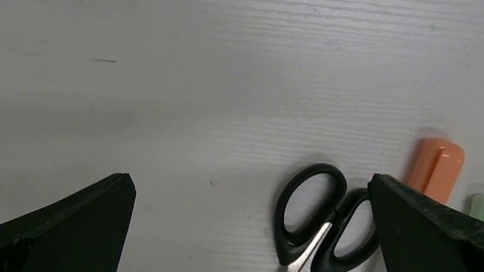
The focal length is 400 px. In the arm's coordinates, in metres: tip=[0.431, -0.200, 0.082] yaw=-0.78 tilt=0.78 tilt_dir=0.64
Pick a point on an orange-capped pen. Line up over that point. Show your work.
Orange-capped pen: at (440, 158)
Going straight down, the gripper lands at: (237, 154)
Gap right in the picture ≈ 0.109 m
Gap up in the picture ≈ -0.003 m
Picture right, in the arm's axes = (cos(yaw), sin(yaw)) = (cos(-0.78), sin(-0.78)) = (0.711, -0.703)
Picture up, in the arm's axes = (-sin(yaw), cos(yaw)) = (0.703, 0.711)
Move = gap right × picture right + gap up × picture up = 0.109 × (0.711, -0.703) + (-0.003) × (0.703, 0.711) = (0.075, -0.079) m
Target = tip + move = (0.431, -0.200) + (0.075, -0.079) = (0.506, -0.279) m
Length of the move = √(0.075² + (-0.079)²) = 0.109 m
Lined up before the move (within 0.02 m)? 0.109 ≥ 0.02, so no
